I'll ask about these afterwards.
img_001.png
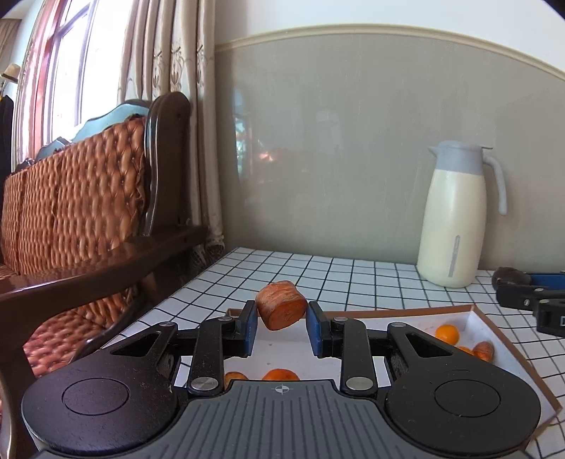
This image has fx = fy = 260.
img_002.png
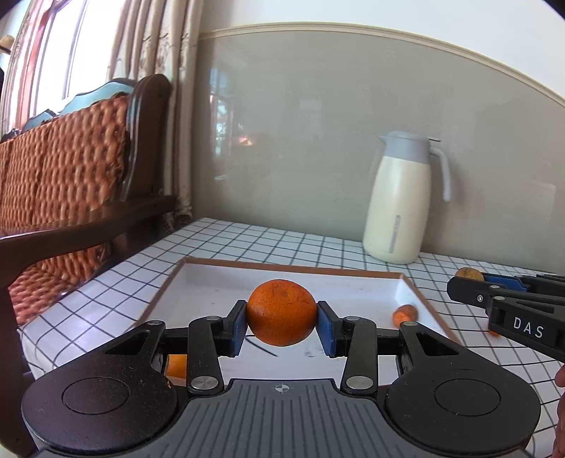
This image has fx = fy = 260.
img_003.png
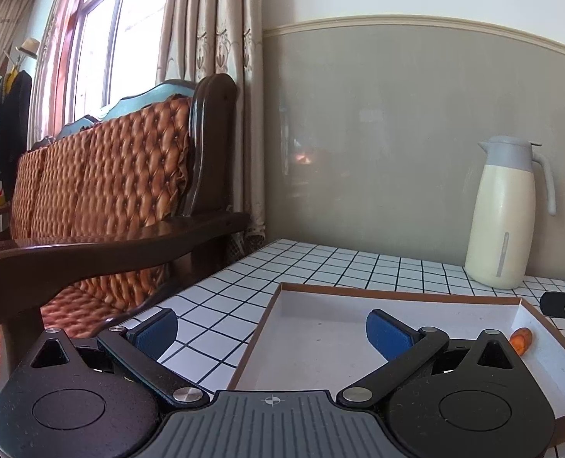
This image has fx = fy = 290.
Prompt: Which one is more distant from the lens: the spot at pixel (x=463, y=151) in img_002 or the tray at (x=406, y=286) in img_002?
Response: spot at pixel (x=463, y=151) in img_002

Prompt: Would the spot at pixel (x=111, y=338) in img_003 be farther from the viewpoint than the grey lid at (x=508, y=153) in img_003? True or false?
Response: False.

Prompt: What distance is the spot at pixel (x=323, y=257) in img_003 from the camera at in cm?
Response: 58.0

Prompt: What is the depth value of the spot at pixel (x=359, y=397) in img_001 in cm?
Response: 5.7

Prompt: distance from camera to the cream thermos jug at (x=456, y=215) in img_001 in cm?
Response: 39.7

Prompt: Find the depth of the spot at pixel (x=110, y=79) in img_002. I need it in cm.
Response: 58.9

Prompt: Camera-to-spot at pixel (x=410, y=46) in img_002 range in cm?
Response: 47.6

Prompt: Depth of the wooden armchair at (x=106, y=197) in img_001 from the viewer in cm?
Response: 53.8

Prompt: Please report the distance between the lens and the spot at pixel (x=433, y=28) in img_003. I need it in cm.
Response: 48.2

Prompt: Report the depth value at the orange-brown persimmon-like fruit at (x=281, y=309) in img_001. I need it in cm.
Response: 14.4

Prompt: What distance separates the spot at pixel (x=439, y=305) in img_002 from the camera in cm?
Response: 38.0

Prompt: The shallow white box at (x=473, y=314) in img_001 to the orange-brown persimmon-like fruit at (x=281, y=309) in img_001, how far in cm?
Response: 30.1

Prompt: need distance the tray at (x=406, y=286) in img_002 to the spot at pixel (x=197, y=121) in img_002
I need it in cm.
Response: 67.4

